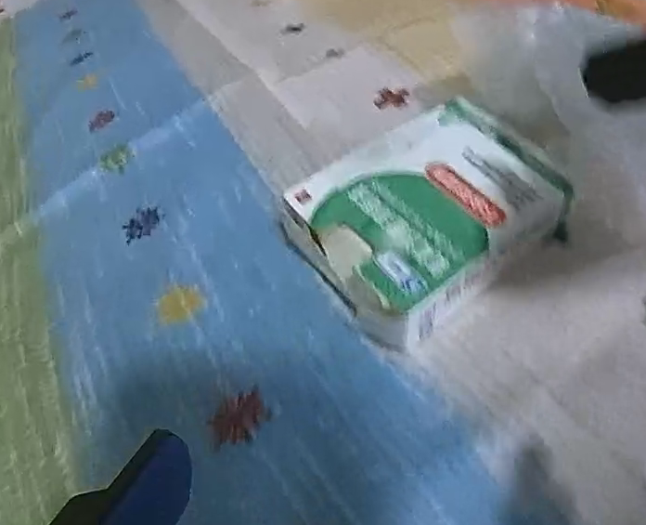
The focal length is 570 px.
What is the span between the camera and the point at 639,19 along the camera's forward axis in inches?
12.71

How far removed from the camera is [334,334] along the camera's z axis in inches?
7.96

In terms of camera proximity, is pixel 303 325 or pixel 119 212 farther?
pixel 119 212

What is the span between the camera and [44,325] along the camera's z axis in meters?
0.233

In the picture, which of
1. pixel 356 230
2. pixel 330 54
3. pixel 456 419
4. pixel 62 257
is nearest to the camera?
pixel 456 419

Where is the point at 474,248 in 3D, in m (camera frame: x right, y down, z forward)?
(0.052, -0.005, 0.193)

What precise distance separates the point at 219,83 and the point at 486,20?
0.563 ft

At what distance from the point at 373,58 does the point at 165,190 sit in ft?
0.468

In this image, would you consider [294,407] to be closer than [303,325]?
Yes

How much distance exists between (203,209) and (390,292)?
11.2 centimetres

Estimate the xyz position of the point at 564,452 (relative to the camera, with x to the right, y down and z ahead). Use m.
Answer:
(0.072, 0.059, 0.156)

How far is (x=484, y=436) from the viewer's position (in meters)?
0.166

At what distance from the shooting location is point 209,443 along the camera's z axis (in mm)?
183

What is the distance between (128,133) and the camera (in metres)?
0.316

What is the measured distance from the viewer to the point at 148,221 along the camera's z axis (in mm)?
262

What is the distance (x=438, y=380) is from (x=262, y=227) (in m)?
0.104

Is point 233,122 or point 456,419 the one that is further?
point 233,122

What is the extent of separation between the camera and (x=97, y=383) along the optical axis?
0.208 metres

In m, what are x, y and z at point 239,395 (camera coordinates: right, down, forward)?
(-0.030, 0.045, 0.193)

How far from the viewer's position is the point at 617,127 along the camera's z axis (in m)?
0.171

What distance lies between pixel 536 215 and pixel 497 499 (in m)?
0.105

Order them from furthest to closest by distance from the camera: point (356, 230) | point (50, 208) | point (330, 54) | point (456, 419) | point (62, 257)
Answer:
1. point (330, 54)
2. point (50, 208)
3. point (62, 257)
4. point (356, 230)
5. point (456, 419)

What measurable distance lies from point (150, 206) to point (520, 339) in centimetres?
18.1
